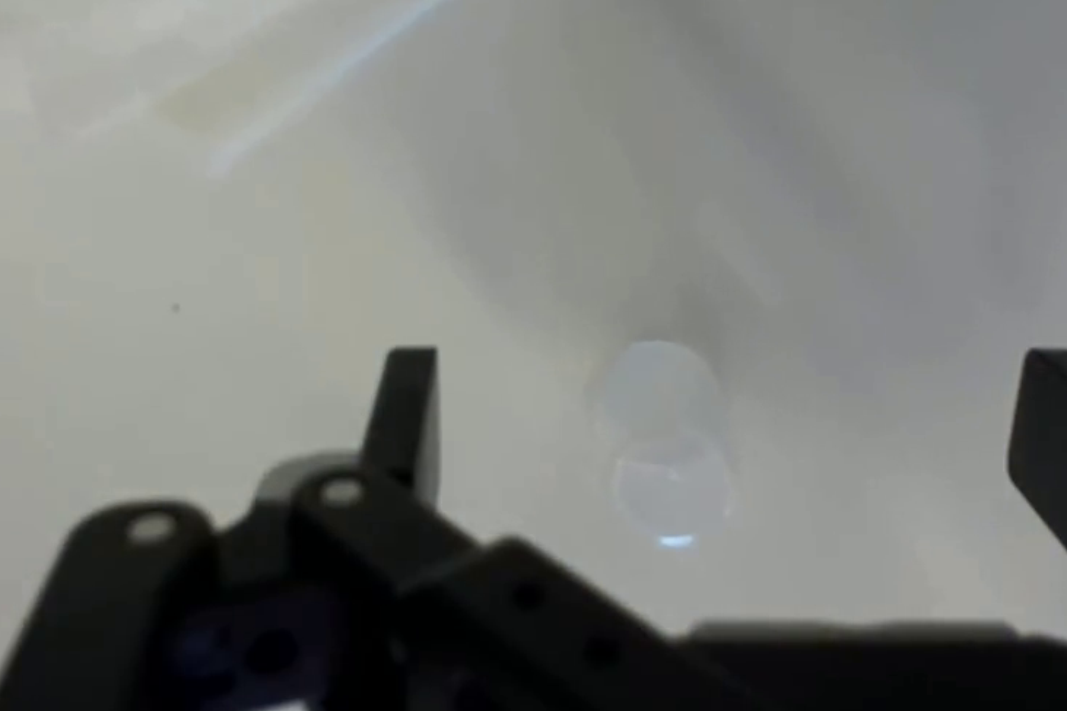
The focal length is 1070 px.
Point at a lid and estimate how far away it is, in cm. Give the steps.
Location: (664, 443)
Endpoints: (610, 449), (722, 437)
Apparent size = sqrt((722 - 610)^2 + (449 - 437)^2) = 113 px
Actual size ≈ 2.1 cm
Distance from the camera = focal length * actual size / apparent size = 1070 * 2.1 / 113 = 19.9 cm
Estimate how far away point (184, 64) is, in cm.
18.1
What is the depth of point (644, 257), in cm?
19.0
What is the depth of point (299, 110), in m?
0.185
